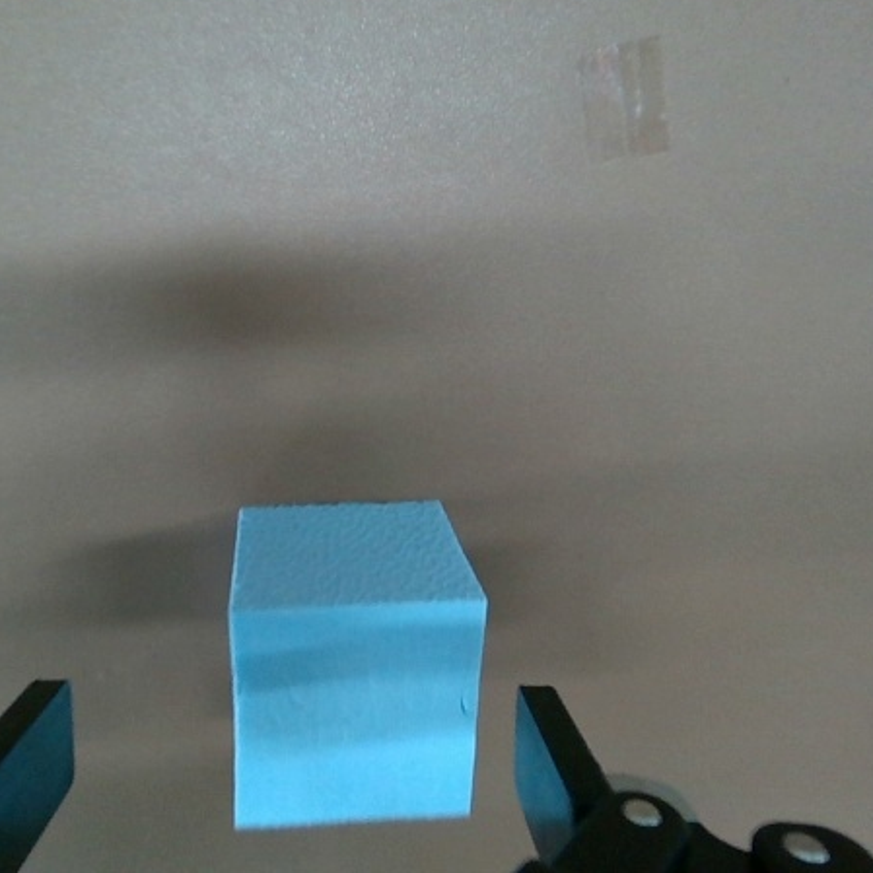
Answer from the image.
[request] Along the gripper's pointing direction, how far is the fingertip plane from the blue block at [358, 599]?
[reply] Approximately 0.017 meters.
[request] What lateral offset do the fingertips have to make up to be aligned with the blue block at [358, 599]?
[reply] Right: 0.014 meters.
